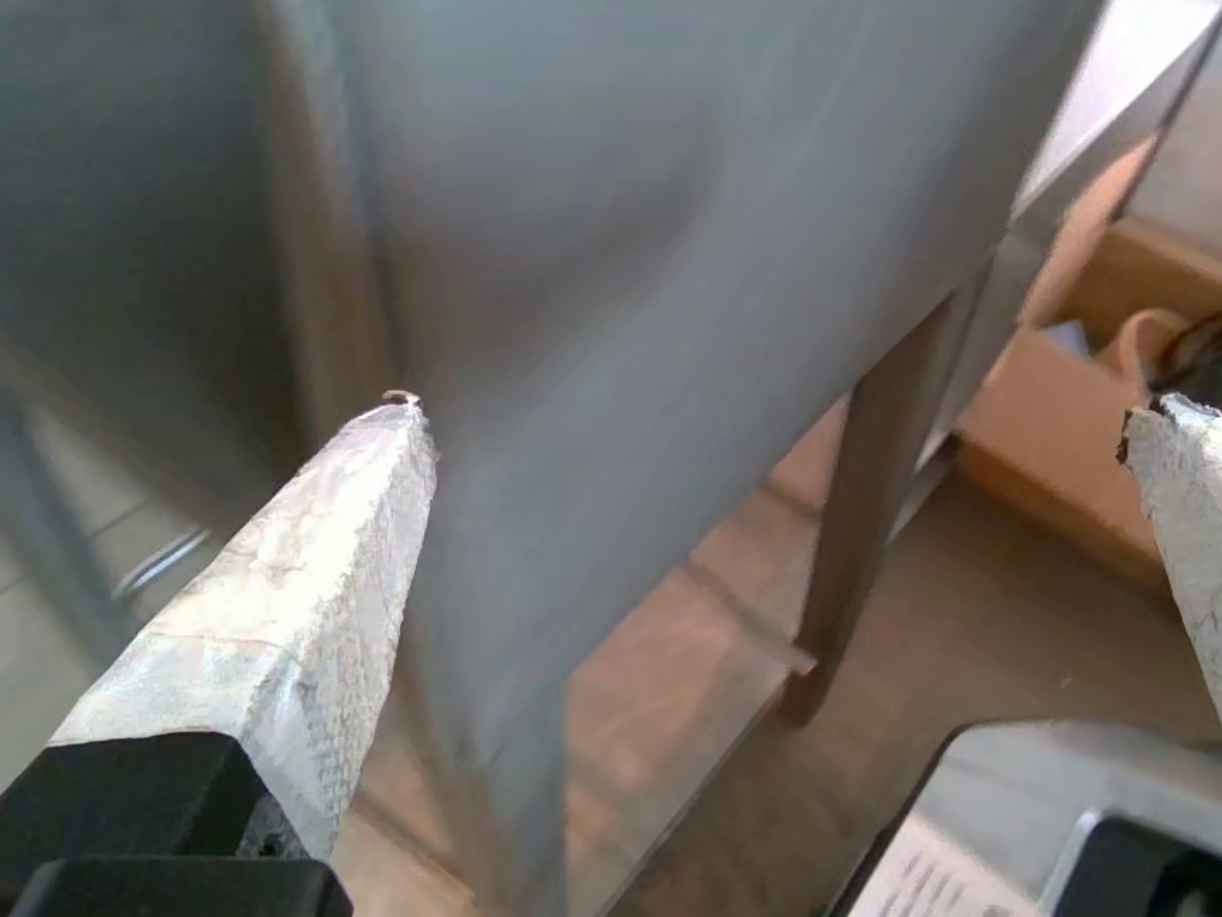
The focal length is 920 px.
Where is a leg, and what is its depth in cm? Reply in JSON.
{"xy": [893, 406], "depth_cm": 56.7}
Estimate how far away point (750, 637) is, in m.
0.915
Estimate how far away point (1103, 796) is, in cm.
56.5
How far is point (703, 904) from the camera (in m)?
0.742
